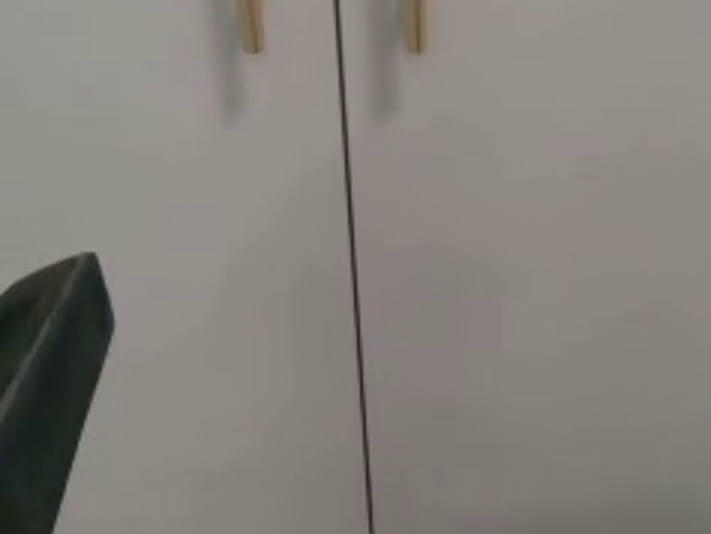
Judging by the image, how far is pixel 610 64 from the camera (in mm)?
462

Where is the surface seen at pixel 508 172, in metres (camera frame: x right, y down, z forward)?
(0.078, -0.048, 0.497)

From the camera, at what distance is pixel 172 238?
53.0 cm

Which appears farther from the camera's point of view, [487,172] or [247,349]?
[247,349]

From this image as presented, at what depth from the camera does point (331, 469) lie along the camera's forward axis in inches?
24.52

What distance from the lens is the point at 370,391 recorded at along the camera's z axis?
0.584 meters

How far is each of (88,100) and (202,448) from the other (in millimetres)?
236

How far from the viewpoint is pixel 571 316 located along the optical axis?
54.4cm

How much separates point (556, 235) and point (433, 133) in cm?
8.8

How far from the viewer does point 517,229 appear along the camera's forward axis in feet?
1.688

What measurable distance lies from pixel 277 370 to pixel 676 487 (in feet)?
0.882

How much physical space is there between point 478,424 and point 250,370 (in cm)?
14.3

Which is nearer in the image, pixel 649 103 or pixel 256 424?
pixel 649 103

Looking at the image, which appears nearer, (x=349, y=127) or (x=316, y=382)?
(x=349, y=127)

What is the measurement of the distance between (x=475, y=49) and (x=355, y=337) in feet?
0.600

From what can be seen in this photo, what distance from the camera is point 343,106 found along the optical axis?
1.595 ft

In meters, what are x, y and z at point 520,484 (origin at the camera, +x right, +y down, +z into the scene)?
(0.108, 0.141, 0.622)

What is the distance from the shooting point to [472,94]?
47.4cm

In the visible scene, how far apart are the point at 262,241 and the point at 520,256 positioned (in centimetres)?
13.8

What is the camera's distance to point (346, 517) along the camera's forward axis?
64.8 centimetres

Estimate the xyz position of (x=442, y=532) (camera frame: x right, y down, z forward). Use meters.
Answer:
(0.060, 0.180, 0.652)
